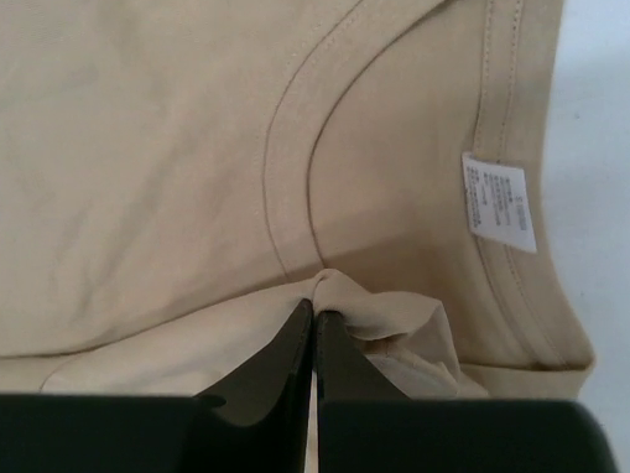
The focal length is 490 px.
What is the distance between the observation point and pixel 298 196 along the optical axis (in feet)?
0.63

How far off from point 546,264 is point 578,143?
4.7 centimetres

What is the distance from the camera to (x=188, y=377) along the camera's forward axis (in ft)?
0.70

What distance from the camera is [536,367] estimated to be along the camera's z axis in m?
0.20

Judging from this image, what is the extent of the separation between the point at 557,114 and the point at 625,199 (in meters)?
0.04

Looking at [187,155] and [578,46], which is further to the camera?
[187,155]

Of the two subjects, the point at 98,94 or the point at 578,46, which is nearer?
the point at 578,46

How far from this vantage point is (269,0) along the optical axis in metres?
0.17

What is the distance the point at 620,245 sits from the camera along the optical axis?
6.89 inches

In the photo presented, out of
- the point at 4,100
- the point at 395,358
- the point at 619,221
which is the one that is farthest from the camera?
the point at 4,100

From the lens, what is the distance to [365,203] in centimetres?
18.8

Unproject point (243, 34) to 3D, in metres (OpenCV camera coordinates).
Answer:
(-0.025, -0.070, 0.171)

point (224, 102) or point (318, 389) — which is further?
point (224, 102)

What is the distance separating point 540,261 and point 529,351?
0.04 meters

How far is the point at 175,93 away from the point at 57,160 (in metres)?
0.06

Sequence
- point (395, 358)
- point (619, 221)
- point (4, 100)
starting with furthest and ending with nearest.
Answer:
point (4, 100), point (619, 221), point (395, 358)

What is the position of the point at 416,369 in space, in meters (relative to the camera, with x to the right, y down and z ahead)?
(0.032, 0.041, 0.148)

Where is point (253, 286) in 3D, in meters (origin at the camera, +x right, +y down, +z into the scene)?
(-0.026, 0.022, 0.208)

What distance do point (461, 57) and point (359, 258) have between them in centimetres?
8.3

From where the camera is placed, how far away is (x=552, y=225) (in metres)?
0.18

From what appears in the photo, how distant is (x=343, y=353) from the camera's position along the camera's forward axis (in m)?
0.10

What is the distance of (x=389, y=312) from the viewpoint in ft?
0.48

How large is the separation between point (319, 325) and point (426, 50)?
0.10 meters
